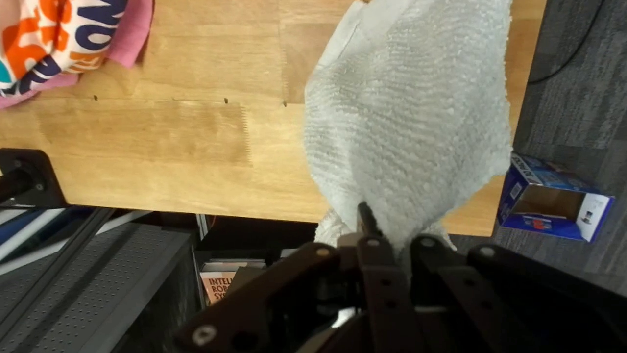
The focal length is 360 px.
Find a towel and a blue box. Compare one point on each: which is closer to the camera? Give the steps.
Towel: pixel (408, 131), depth ≈ 14.8 cm
Blue box: pixel (551, 205), depth ≈ 160.3 cm
Depths: 14.8 < 160.3
Answer: towel
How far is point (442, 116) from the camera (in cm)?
14.4
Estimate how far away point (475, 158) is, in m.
0.147
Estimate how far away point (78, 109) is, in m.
0.426
